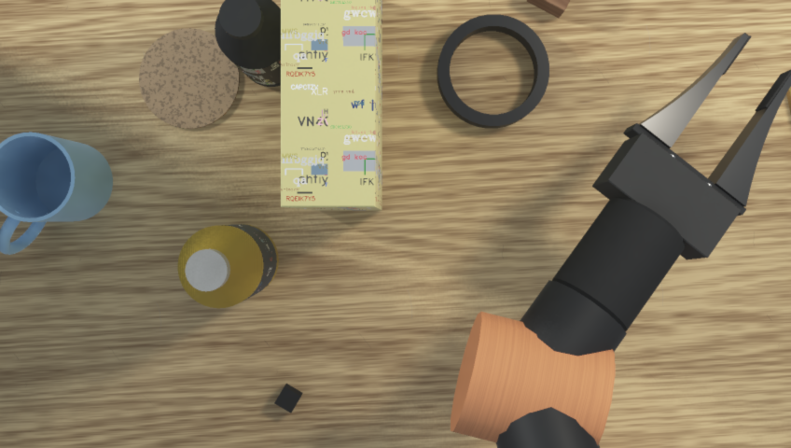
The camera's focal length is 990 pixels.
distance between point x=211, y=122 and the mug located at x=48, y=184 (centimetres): 15.4
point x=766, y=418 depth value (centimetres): 88.1
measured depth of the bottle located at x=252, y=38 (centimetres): 72.4
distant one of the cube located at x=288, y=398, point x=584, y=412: cube located at x=288, y=398
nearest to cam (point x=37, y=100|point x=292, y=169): point x=292, y=169
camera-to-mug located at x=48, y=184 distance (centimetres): 87.6
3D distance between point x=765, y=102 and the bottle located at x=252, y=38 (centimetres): 38.3
